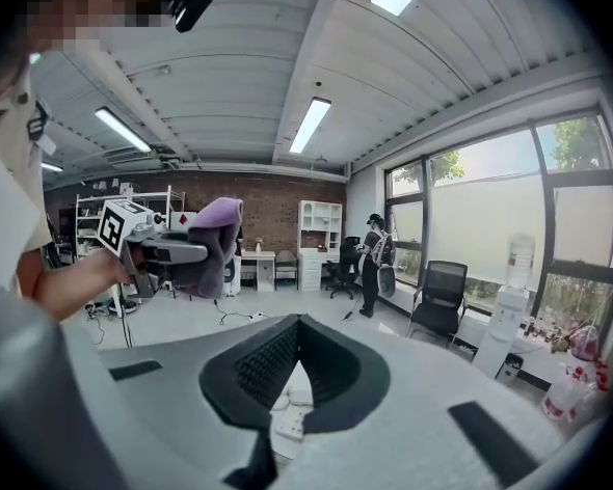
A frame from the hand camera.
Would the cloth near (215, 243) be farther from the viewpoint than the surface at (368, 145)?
nope
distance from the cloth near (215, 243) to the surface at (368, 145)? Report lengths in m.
3.317 m
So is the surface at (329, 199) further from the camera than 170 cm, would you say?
yep
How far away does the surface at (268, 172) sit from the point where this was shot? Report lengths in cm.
317.3 cm
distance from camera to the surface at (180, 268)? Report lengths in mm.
199 mm
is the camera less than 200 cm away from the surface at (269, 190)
nope
